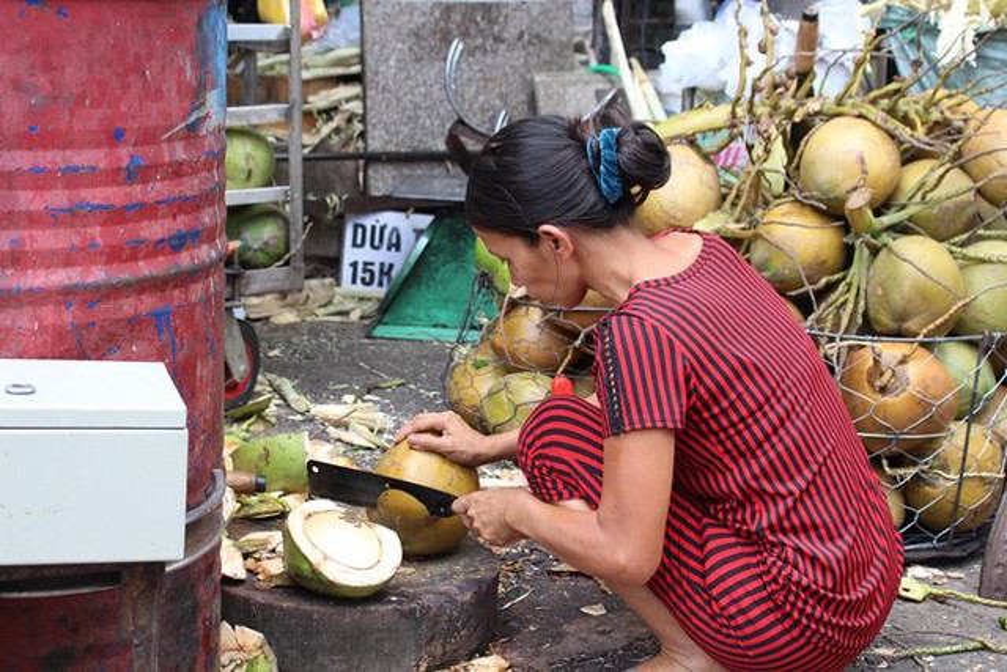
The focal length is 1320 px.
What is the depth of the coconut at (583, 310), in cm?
370.1
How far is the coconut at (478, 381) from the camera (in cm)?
393.0
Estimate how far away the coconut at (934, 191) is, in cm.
360.0
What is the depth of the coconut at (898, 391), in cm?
339.8
